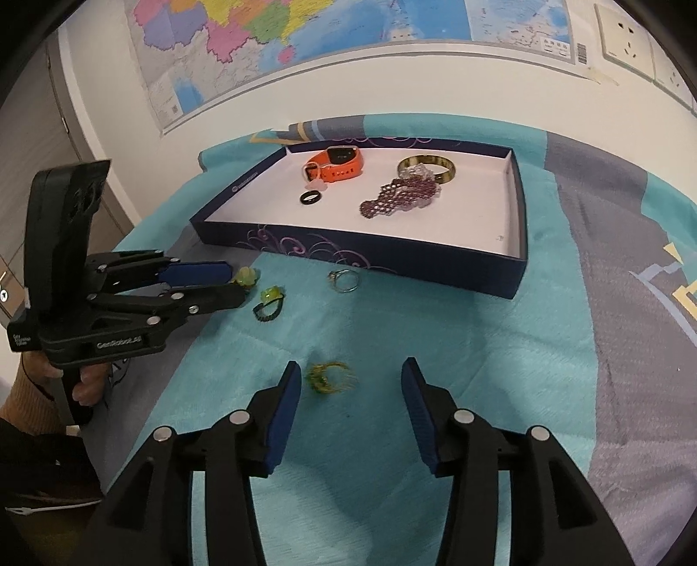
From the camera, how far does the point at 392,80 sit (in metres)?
0.27

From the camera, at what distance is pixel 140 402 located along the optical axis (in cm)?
14.3

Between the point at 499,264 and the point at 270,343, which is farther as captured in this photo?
the point at 270,343

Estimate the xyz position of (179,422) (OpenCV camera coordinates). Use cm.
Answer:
(-10.7, 7.6, 13.0)

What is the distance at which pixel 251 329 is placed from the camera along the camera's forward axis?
6.55 inches

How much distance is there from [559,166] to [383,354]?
0.33 meters

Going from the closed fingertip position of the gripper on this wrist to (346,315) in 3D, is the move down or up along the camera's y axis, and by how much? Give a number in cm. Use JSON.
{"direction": "up", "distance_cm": 2.8}

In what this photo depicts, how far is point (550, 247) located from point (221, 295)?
0.24 metres

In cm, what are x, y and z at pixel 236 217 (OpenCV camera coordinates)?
(-12.7, -9.4, 27.0)

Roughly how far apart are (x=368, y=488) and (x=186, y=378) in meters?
0.13

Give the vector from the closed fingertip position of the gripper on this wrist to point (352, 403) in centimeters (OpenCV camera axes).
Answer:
(0.0, 1.3, -0.6)

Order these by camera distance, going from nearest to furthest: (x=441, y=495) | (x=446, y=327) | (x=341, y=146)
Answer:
(x=441, y=495) < (x=446, y=327) < (x=341, y=146)

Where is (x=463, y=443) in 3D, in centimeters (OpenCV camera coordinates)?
(3.4, 4.2, 6.6)

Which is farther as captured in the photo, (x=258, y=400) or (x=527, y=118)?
(x=527, y=118)

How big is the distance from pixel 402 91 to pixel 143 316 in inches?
15.13

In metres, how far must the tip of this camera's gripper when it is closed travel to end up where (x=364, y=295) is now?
0.05

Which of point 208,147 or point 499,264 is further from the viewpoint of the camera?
point 208,147

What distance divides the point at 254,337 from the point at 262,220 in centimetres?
14.0

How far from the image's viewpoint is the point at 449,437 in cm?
6.9

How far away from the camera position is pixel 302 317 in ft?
0.54

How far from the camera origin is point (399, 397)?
0.12m

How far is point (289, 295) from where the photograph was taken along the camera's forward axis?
17.8 cm

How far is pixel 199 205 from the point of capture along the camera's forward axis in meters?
0.35

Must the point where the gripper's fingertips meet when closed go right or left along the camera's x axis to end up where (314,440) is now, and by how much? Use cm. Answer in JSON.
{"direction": "left", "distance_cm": 1.8}

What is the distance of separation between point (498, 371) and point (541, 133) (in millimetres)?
312

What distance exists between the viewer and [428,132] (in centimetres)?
29.3

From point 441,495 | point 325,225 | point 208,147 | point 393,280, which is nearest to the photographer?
point 441,495
